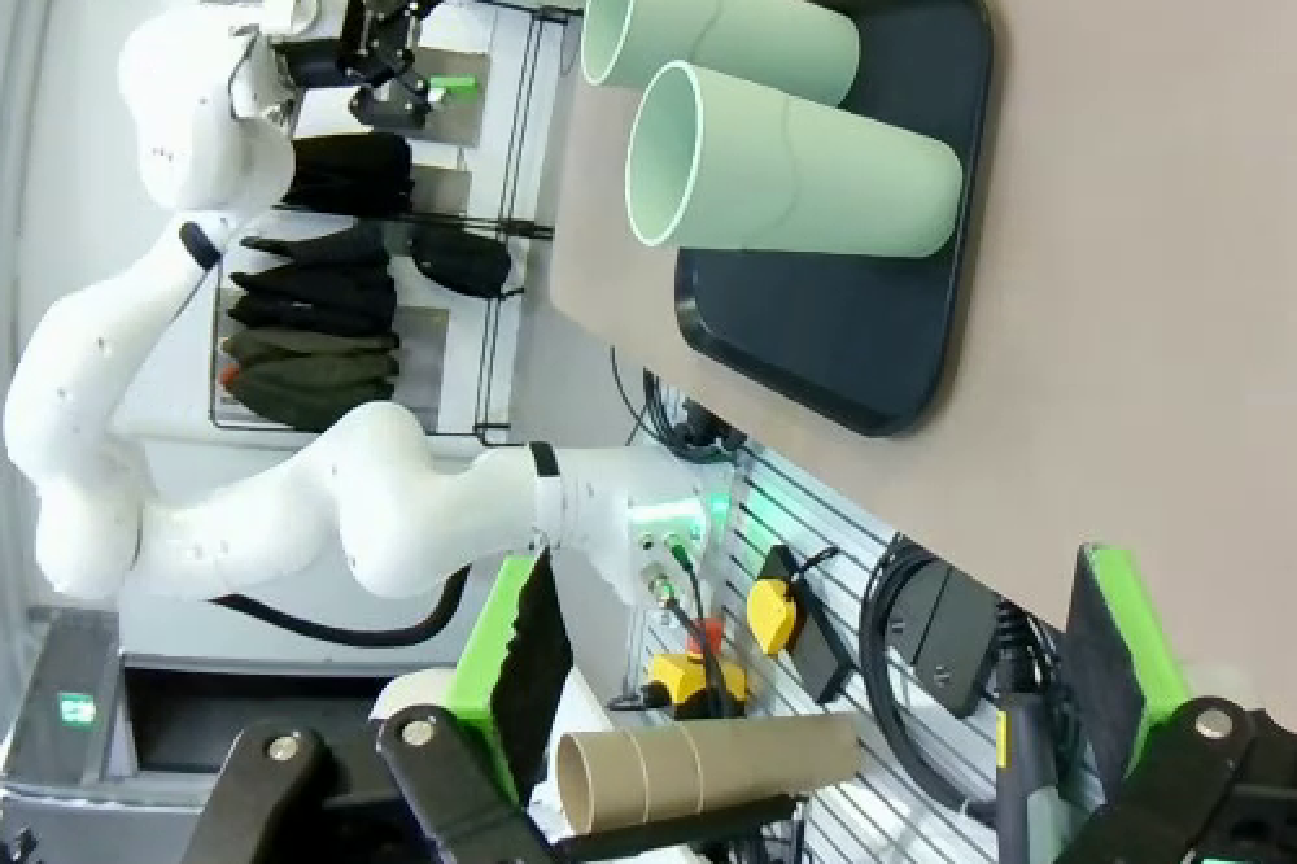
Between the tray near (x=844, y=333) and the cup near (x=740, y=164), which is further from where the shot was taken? The tray
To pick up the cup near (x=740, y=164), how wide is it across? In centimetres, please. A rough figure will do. 7 centimetres
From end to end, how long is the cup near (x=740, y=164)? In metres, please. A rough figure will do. 0.17 metres
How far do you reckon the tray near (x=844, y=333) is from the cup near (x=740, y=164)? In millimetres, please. 189 millimetres
